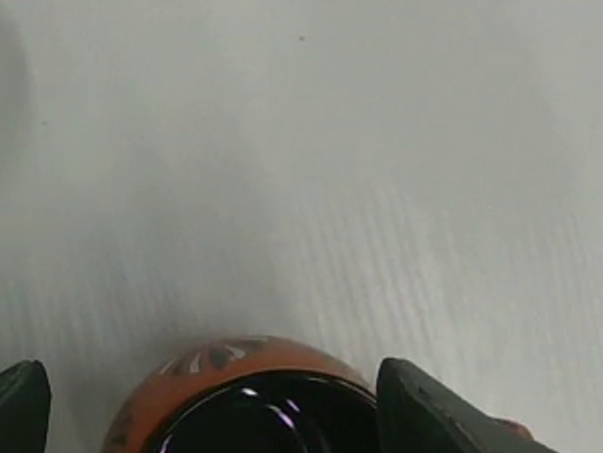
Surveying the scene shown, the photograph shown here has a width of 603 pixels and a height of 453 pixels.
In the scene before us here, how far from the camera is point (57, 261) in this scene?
0.221m

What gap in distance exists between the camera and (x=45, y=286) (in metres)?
0.219

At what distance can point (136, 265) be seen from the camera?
0.227 metres

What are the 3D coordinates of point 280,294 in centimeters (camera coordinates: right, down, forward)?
(-0.7, 2.1, 23.8)

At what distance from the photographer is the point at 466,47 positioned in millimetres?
264

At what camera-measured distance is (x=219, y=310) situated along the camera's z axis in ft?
0.763

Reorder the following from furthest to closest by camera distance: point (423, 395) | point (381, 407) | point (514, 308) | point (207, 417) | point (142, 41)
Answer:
point (514, 308)
point (142, 41)
point (207, 417)
point (381, 407)
point (423, 395)

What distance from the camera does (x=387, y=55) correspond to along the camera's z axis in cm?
25.6

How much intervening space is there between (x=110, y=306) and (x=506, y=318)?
12.5 centimetres

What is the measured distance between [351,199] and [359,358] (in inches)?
1.93

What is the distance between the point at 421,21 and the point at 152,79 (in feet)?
0.289

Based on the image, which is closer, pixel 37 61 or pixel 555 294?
pixel 37 61

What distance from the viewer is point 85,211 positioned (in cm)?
22.5

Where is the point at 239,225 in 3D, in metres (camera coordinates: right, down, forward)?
(-0.019, 0.000, 0.237)

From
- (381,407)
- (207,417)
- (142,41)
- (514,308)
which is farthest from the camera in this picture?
(514,308)

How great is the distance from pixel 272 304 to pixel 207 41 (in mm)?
81

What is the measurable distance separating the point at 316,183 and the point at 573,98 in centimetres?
9.3

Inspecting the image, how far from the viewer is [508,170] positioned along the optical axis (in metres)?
0.264

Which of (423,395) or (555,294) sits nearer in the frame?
(423,395)

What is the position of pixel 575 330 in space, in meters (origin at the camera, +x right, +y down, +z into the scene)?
(0.087, 0.034, 0.265)

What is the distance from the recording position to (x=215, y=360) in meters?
0.183

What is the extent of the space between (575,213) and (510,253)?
27 millimetres

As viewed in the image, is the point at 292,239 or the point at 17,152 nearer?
the point at 17,152
